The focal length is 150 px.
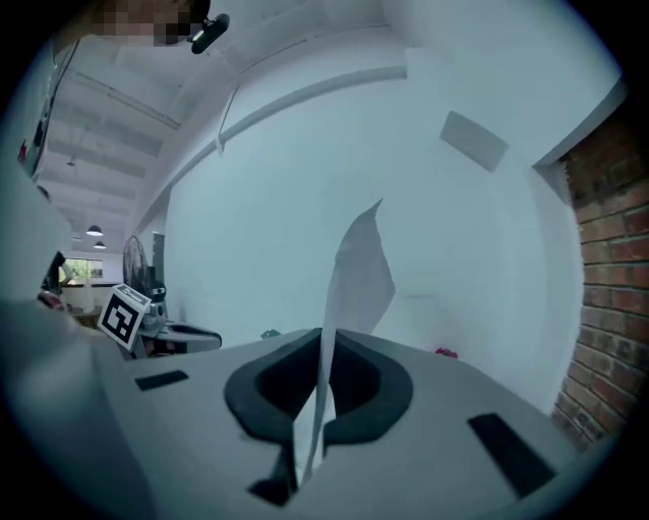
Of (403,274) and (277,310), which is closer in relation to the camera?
(403,274)

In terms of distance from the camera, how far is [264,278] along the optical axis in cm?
66.2

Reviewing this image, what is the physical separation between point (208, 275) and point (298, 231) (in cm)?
69.8

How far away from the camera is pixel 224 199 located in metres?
0.810

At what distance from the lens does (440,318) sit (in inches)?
16.35

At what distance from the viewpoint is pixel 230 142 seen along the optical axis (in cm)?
86.2

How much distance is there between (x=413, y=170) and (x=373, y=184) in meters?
0.161

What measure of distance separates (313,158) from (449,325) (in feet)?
2.748

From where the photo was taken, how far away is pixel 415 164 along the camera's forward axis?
467 mm

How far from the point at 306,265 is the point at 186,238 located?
111.6cm

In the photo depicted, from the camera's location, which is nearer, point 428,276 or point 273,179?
point 428,276

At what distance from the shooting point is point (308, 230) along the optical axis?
597mm

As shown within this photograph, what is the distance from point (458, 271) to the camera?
0.406 meters

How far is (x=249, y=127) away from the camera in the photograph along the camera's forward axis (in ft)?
2.620

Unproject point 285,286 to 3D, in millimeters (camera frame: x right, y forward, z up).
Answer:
(-162, 622, -110)

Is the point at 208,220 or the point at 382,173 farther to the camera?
the point at 208,220

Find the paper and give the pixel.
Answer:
(360, 269)

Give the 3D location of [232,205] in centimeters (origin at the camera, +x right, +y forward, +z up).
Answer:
(-52.8, 77.5, 31.3)
